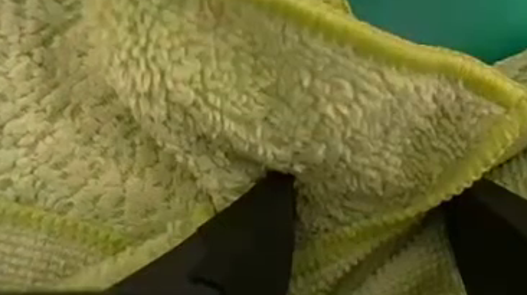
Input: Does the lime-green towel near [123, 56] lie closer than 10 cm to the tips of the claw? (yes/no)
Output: Yes
